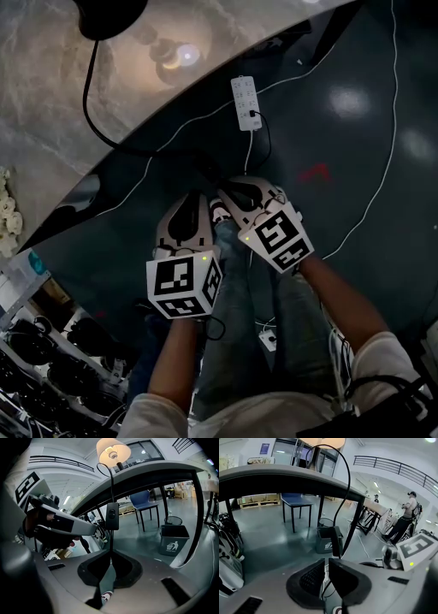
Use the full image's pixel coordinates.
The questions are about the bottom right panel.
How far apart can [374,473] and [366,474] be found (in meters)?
0.580

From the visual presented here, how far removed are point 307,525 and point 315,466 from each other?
3.352 feet

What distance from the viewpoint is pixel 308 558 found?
67.3cm

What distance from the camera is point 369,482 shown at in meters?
4.058

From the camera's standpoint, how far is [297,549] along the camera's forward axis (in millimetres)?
721

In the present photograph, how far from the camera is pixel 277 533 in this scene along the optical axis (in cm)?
79.8

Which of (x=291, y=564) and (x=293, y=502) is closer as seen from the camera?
(x=291, y=564)

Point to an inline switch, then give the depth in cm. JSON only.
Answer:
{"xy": [336, 541], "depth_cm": 12.4}

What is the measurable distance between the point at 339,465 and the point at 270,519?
4.325 meters

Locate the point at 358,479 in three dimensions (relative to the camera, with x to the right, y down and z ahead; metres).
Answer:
(2.412, -3.616, 4.387)

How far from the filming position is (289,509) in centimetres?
149.6

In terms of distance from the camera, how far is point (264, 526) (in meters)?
0.806

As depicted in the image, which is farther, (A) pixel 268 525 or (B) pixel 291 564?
(A) pixel 268 525

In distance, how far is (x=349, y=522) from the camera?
1.774 metres

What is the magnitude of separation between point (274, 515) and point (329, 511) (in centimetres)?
151.5

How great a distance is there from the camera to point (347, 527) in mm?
1526

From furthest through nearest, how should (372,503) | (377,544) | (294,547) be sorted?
(377,544)
(372,503)
(294,547)

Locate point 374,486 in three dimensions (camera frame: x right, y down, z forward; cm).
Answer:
(369.3, -315.7, 423.7)
